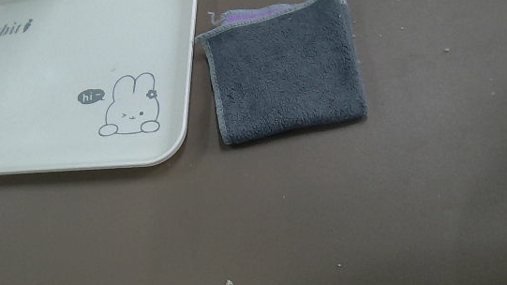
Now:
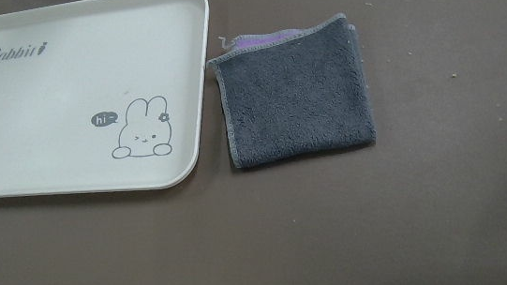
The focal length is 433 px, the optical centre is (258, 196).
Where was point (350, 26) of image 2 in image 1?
[341, 1]
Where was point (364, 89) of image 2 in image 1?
[355, 64]
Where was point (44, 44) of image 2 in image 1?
[29, 21]
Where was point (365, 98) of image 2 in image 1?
[356, 73]
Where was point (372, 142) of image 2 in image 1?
[363, 118]
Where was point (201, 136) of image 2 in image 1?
[190, 113]
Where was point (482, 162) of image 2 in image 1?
[474, 137]
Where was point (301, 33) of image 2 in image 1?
[291, 8]
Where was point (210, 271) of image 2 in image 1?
[198, 248]
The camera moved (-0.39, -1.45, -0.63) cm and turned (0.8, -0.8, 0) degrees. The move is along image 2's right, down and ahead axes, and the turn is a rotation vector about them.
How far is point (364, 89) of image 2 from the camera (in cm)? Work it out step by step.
In image 1: (355, 64)
Lens distortion: small
Without the rotation = (355, 64) rotated by (-0.8, 0.8, 0) degrees = (361, 70)
Parallax in y = 70 - 89 = -19 px
Pixels from centre = 70 - 196 = -126 px
Depth = (focal length * move down - pixels from centre * move ahead) / parallax = (433 * (-1.45) - (-126) * (-0.63)) / (-19) = (-627.85 - 79.38) / (-19) = -707.23 / (-19) = 37.2 cm
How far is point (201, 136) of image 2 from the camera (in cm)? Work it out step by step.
In image 1: (190, 113)
Lens distortion: small
Without the rotation = (190, 113) rotated by (-0.8, 0.8, 0) degrees = (196, 119)
Parallax in y = 119 - 136 = -17 px
Pixels from centre = 119 - 196 = -77 px
Depth = (focal length * move down - pixels from centre * move ahead) / parallax = (433 * (-1.45) - (-77) * (-0.63)) / (-17) = (-627.85 - 48.51) / (-17) = -676.36 / (-17) = 39.8 cm
